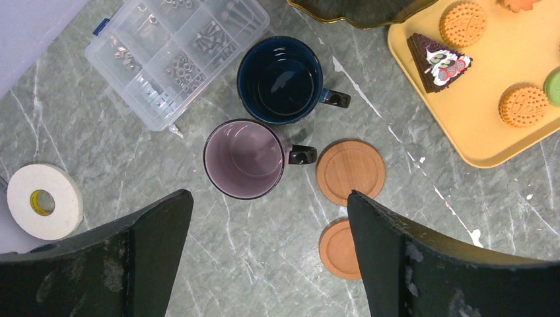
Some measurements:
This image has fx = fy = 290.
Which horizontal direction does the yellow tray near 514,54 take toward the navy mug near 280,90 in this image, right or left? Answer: Left
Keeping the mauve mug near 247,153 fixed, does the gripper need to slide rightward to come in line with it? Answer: No
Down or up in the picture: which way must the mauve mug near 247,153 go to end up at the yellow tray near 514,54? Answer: Up
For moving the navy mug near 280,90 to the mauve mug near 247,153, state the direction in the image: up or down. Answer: Down
